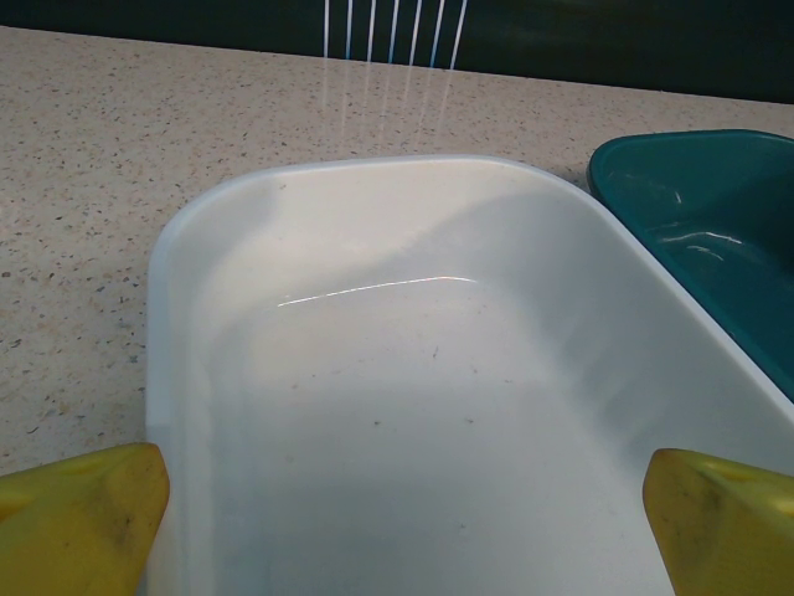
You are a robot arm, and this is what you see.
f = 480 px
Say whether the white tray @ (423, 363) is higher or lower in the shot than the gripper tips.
Higher.
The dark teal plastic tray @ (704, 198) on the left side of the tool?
No.
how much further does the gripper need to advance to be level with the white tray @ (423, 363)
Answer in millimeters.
100
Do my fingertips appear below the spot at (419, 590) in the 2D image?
No.
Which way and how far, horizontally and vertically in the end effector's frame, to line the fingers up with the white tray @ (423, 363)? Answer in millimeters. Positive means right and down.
[8, 43]
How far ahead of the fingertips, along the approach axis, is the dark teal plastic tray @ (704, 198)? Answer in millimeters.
203
